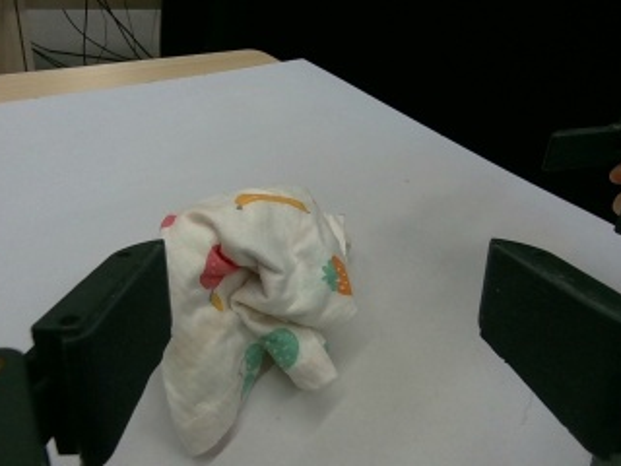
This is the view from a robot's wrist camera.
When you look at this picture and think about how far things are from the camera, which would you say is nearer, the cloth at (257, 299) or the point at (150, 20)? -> the cloth at (257, 299)
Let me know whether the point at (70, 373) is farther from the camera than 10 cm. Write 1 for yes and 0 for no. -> 0
